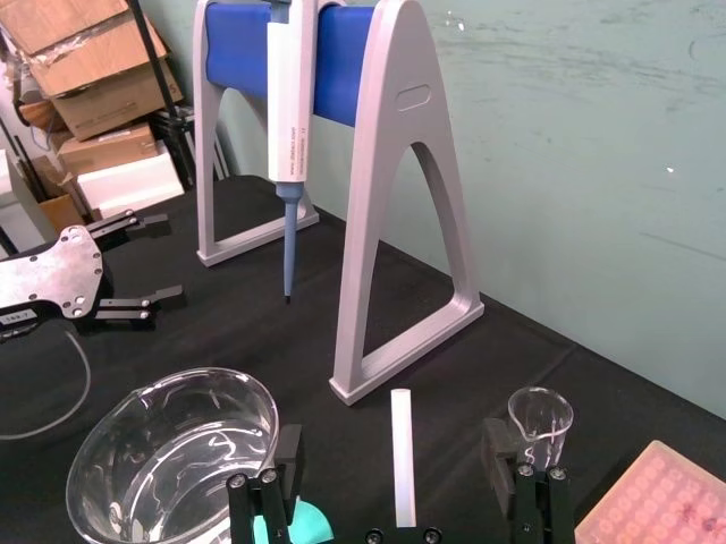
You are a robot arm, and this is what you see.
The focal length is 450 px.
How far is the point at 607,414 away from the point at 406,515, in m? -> 0.235m.
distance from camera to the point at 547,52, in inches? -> 22.0in.
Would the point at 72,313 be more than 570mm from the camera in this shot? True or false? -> False.
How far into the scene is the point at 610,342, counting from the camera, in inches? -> 26.9in.
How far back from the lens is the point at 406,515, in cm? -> 16.5cm.
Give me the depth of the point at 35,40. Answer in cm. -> 134.7cm.
